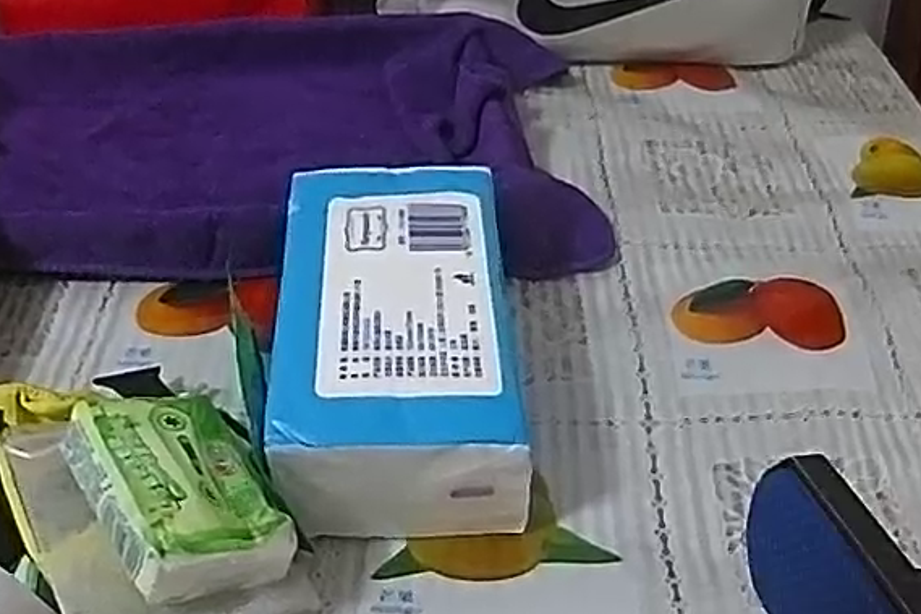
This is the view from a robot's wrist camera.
(1) In actual dimensions, is the tissue box located at (390, 425) or the green wipes packet shorter in length?
Solution: The green wipes packet.
(2) quick one: does the tissue box located at (390, 425) move right or left to get to the purple towel located at (148, 146)?
Solution: Left.
(3) Is the green wipes packet positioned on the right or on the left of the tissue box located at (390, 425), as seen in the image?
Solution: Left.
(4) To get the purple towel located at (148, 146) onto the tissue box located at (390, 425), is the required image direction down or up?
Solution: Down.
(5) versus the purple towel located at (148, 146), is the green wipes packet farther or closer in camera depth?
Solution: Closer.
(6) Can you tell whether the tissue box located at (390, 425) is farther from the camera or closer to it than the purple towel located at (148, 146)?
Solution: Closer.
(7) Taking the green wipes packet as the starting point, is the purple towel located at (148, 146) up or down in the frame?
Solution: Up.
